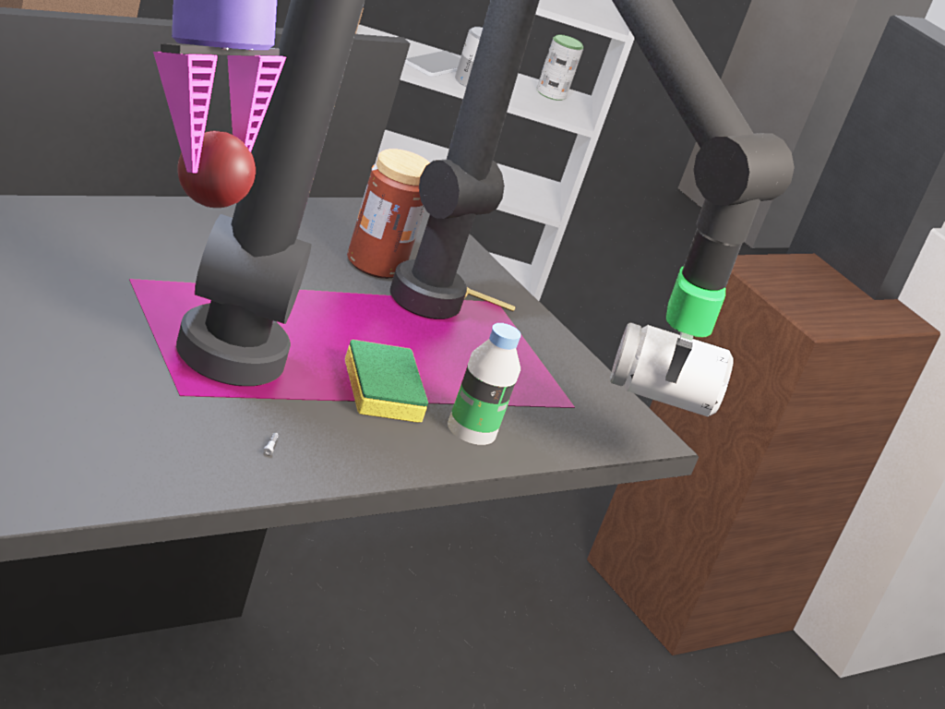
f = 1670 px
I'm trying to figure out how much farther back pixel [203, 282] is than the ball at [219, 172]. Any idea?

Estimated 0.46 meters.

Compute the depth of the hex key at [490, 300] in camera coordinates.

I'd estimate 2.05 meters.

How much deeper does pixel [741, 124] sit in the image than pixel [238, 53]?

Roughly 0.41 meters farther from the camera.

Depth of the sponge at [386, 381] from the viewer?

1.76 meters, roughly.

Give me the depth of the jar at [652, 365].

Maybe 1.71 meters.

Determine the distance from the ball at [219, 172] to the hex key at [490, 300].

It comes to 0.86 meters.

